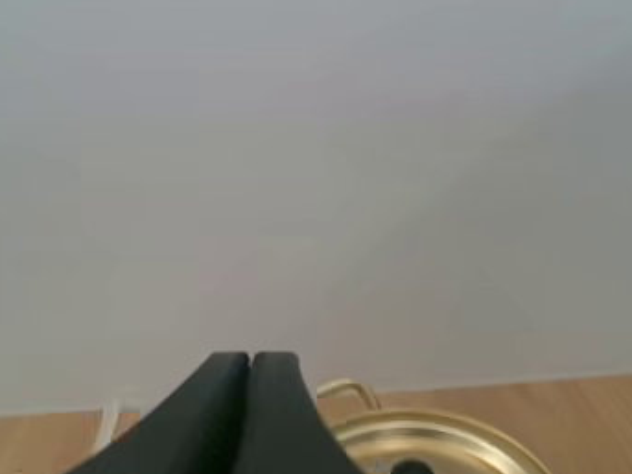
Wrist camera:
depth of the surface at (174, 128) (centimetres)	49
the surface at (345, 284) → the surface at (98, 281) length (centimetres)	19
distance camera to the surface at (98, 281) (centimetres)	54
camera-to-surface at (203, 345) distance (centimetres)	57
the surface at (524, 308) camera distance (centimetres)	57
